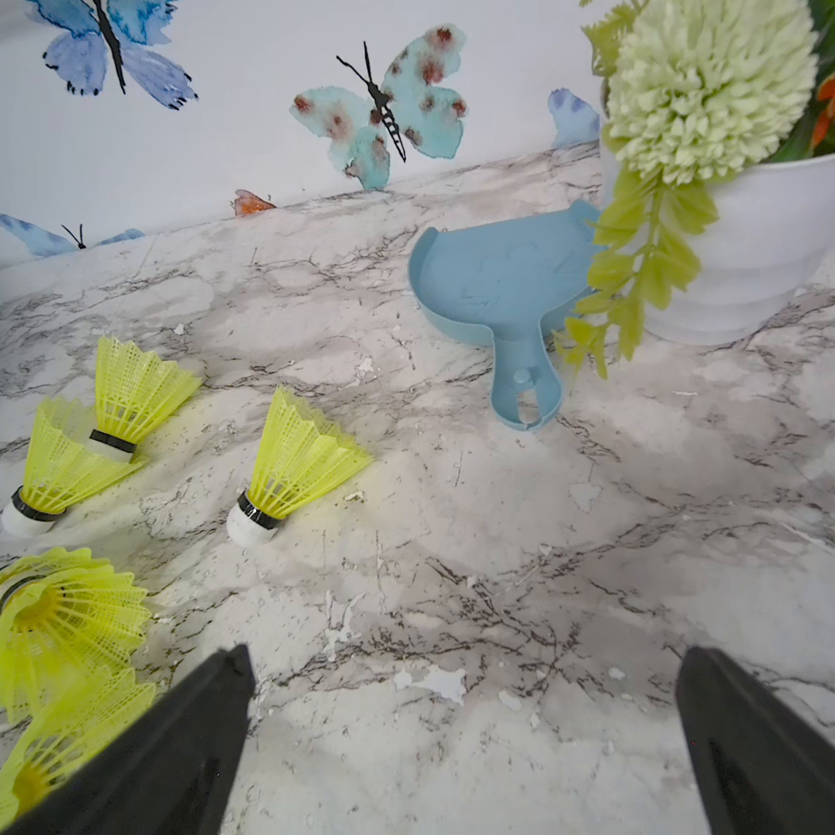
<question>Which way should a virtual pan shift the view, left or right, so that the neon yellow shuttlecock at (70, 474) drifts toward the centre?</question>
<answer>left</answer>
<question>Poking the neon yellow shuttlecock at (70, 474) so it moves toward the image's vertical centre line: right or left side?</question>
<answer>left</answer>
